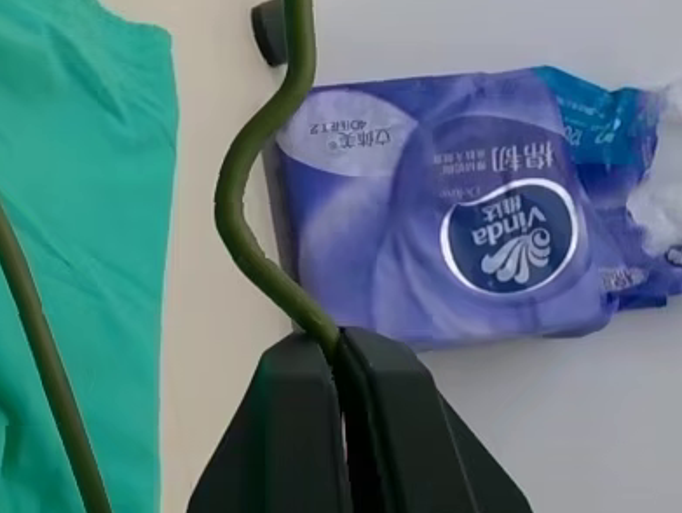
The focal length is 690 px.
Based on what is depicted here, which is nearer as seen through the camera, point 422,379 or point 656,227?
point 422,379

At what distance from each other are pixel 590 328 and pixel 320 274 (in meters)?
0.24

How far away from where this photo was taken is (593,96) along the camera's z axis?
2.241ft

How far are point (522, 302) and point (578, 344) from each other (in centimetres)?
12.5

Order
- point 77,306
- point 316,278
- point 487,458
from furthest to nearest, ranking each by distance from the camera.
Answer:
point 316,278, point 77,306, point 487,458

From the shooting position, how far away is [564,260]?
0.61 meters

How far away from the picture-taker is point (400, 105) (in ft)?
2.03

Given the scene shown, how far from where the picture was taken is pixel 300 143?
0.59 m

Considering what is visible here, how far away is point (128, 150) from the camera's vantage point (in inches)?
13.48

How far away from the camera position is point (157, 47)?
0.40m

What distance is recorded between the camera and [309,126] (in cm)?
59.6

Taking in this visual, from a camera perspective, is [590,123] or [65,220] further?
[590,123]

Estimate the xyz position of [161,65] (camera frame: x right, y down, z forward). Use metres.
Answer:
(-0.107, -0.113, 0.403)

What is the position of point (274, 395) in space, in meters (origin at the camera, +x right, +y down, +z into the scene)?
(-0.007, 0.015, 0.076)

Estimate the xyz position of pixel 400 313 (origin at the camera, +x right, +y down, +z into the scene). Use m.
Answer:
(0.047, 0.047, 0.568)

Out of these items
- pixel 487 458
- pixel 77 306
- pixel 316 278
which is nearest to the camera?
pixel 487 458

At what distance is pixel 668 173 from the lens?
68.4 cm

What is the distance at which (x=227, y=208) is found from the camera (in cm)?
10.4

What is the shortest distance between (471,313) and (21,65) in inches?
16.24

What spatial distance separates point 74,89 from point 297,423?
27.9 centimetres

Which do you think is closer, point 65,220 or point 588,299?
point 65,220

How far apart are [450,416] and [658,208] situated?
66.7 cm

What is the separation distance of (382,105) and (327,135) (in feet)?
0.19
